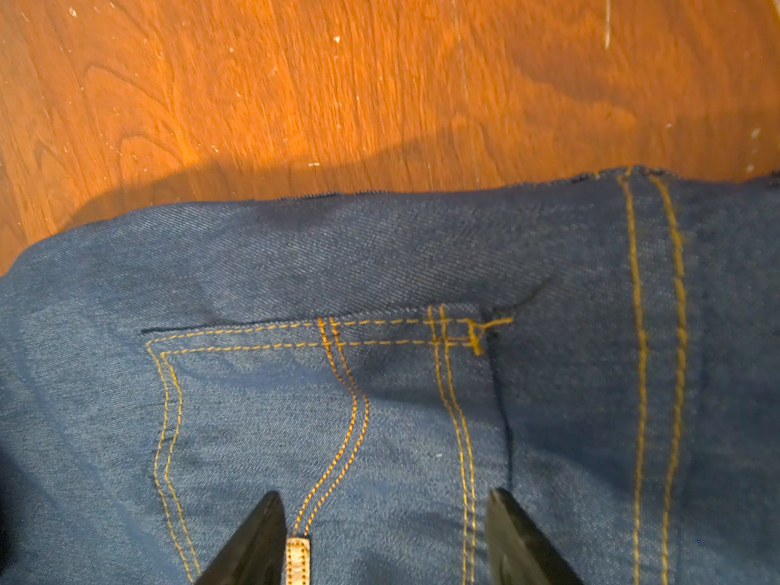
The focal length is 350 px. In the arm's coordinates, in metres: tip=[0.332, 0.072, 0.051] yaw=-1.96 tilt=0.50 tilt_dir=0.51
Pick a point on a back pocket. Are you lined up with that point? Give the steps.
Back pocket: at (256, 437)
Going straight down, the gripper lands at: (412, 461)
Error right in the picture ≈ -0.064 m
Error up in the picture ≈ -0.005 m (measured parallel to the ground, though from here the point appears above the landing spot)
Picture right, in the arm's axes = (cos(yaw), sin(yaw)) = (cos(-1.96), sin(-1.96)) = (-0.379, -0.925)
Picture up, in the arm's axes = (-sin(yaw), cos(yaw)) = (0.925, -0.379)
Move = error right × picture right + error up × picture up = -0.064 × (-0.379, -0.925) + (-0.005) × (0.925, -0.379) = (0.020, 0.061) m
New position = tip + move = (0.332, 0.072) + (0.020, 0.061) = (0.352, 0.133) m
Distance to move = √(0.020² + 0.061²) = 0.064 m
Lined up (within 0.02 m)? 0.064 ≥ 0.02, so no
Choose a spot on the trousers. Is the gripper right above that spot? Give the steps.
Trousers: at (447, 262)
Going straight down, the gripper lands at: (412, 461)
Error right in the picture ≈ 0.013 m
Error up in the picture ≈ 0.061 m
Picture right, in the arm's axes = (cos(yaw), sin(yaw)) = (cos(-1.96), sin(-1.96)) = (-0.379, -0.925)
Picture up, in the arm's axes = (-sin(yaw), cos(yaw)) = (0.925, -0.379)
Move = error right × picture right + error up × picture up = 0.013 × (-0.379, -0.925) + 0.061 × (0.925, -0.379) = (0.051, -0.035) m
New position = tip + move = (0.332, 0.072) + (0.051, -0.035) = (0.383, 0.037) m
Distance to move = √(0.051² + (-0.035)²) = 0.062 m
Lined up (within 0.02 m)? 0.062 ≥ 0.02, so no
